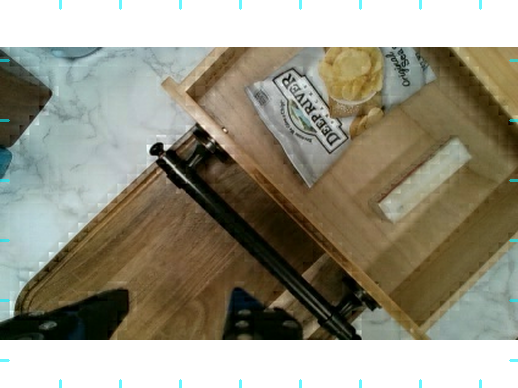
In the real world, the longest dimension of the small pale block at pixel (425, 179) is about 0.115 m.
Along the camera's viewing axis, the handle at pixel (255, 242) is 0.388 m out.
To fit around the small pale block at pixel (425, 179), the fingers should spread 0.029 m.
